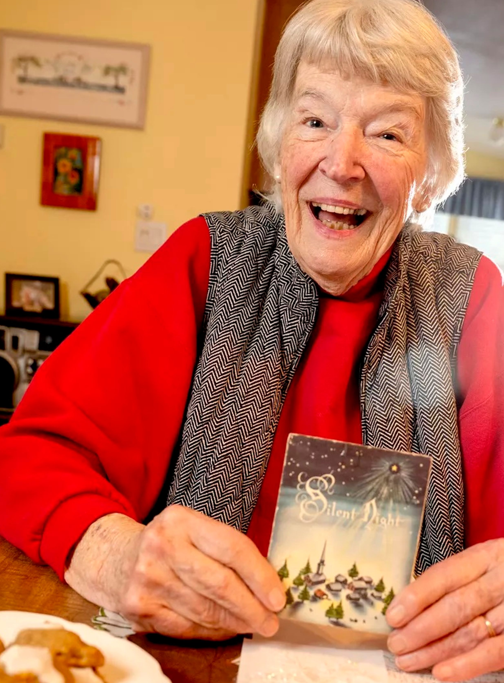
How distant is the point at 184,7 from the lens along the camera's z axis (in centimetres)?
311

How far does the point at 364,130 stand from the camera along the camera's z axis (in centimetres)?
112

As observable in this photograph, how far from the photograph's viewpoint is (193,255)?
1.19 meters

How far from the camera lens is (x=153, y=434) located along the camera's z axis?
1086mm

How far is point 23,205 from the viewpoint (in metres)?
3.23

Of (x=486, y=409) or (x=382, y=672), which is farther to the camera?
(x=486, y=409)

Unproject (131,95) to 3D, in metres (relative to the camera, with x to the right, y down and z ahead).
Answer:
(-0.49, -1.00, 3.14)

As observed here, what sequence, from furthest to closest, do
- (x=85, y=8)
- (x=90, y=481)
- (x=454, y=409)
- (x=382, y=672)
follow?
(x=85, y=8) → (x=454, y=409) → (x=90, y=481) → (x=382, y=672)

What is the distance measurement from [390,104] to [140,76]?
2.24 m

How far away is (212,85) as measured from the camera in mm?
3116

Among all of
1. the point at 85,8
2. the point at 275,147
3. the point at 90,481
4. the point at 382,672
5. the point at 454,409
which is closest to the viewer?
the point at 382,672

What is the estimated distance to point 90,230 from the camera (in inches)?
127

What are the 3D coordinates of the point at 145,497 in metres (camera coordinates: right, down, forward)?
(-0.16, 0.24, 1.09)

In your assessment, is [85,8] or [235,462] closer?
[235,462]

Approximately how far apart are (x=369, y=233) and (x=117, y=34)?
7.78ft

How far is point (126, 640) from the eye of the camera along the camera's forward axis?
0.65 meters

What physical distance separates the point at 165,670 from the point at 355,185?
29.8 inches

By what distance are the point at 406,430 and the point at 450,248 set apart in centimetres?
40

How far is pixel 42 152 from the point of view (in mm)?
3190

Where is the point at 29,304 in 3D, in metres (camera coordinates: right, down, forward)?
(-0.93, -0.15, 3.14)

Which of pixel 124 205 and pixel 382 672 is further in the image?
pixel 124 205

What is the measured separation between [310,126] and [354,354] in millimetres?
354

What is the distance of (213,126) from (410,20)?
6.86ft
